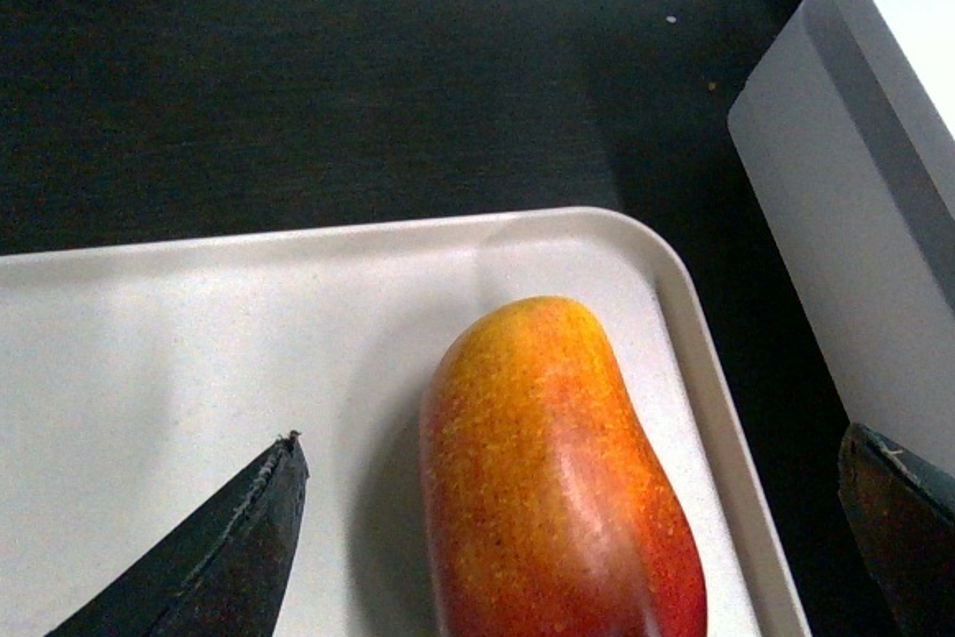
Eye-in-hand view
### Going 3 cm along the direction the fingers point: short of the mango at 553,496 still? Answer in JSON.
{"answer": false}

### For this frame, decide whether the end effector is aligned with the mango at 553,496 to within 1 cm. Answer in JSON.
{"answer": false}

